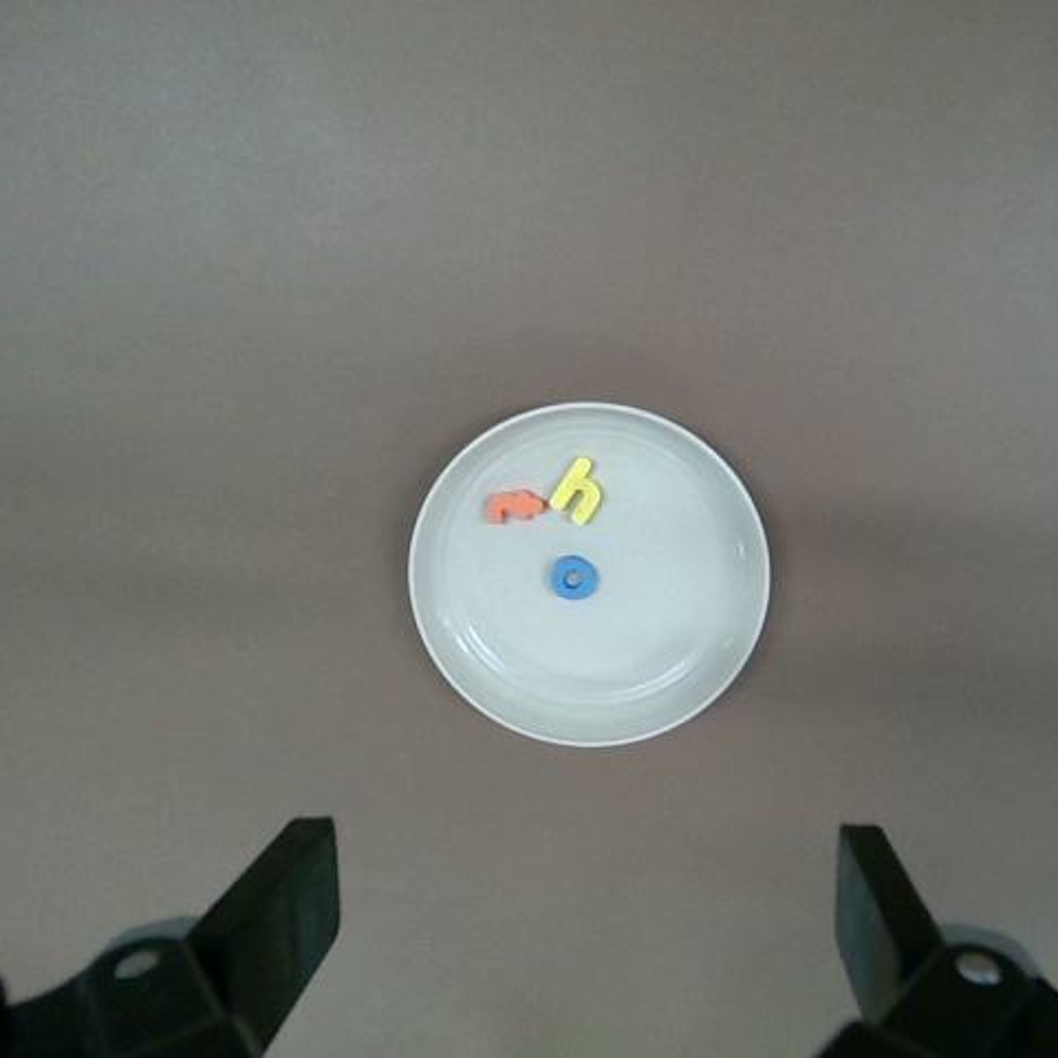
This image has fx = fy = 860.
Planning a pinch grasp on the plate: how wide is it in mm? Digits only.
199
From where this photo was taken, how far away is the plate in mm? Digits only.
489
